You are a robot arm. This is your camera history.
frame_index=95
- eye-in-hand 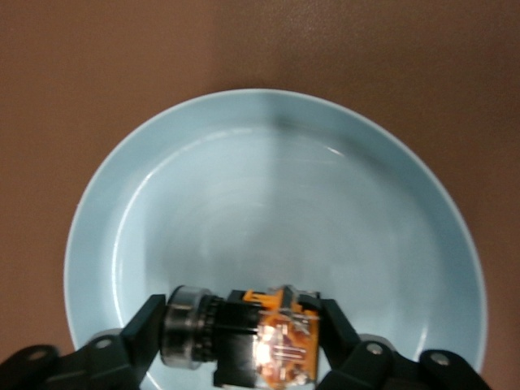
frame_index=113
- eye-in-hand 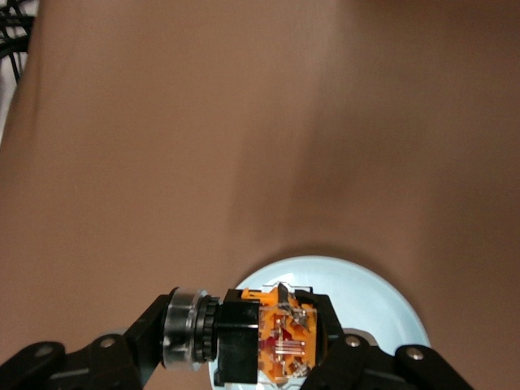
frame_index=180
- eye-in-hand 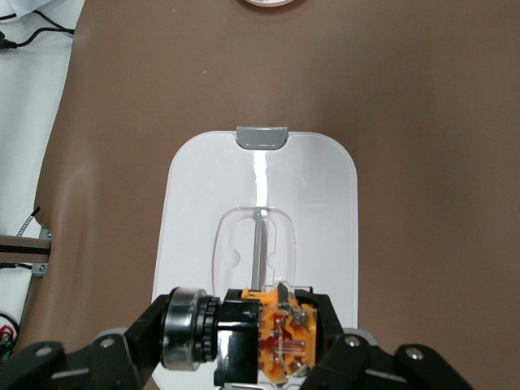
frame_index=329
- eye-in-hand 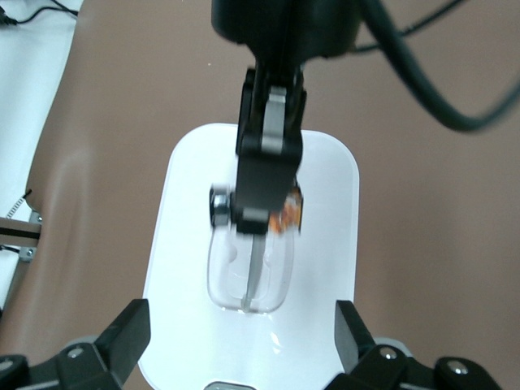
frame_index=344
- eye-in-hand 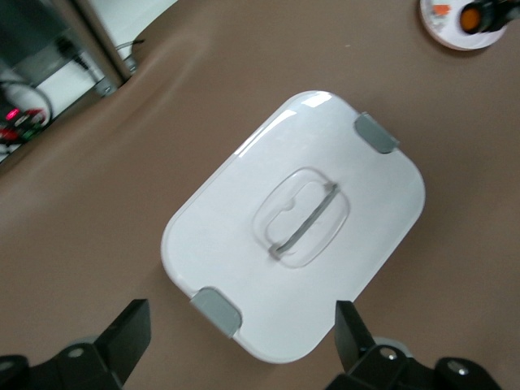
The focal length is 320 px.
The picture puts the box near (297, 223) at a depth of 40 cm.
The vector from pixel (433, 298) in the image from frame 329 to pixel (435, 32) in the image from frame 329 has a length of 48 cm.
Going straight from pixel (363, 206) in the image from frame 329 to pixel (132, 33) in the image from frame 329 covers 56 cm.
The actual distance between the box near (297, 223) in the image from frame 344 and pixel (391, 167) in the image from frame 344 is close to 15 cm.
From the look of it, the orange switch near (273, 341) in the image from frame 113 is 12 cm from the camera.
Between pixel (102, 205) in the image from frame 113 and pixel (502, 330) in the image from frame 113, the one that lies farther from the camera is pixel (102, 205) in the image from frame 113.
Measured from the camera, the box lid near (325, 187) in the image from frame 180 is 38 cm away.
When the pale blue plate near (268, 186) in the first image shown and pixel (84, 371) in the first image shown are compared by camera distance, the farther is the pale blue plate near (268, 186) in the first image shown.
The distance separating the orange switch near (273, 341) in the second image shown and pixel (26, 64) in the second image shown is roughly 38 cm.
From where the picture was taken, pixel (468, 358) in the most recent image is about 55 cm away.
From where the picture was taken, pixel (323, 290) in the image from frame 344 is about 39 cm away.
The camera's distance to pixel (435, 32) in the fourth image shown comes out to 58 cm.
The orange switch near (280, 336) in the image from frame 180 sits 12 cm from the camera.
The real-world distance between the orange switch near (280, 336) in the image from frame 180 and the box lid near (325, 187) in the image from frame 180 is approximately 27 cm.
